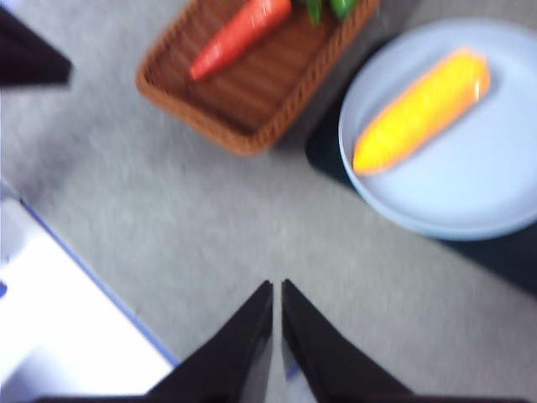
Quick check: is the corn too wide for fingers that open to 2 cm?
yes

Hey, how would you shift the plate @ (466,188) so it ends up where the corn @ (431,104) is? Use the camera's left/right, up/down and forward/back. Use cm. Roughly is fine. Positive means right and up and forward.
(-3, +7, -1)

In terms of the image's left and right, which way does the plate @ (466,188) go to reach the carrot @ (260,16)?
left

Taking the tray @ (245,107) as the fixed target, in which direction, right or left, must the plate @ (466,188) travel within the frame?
left

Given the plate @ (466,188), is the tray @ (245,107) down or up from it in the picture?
up

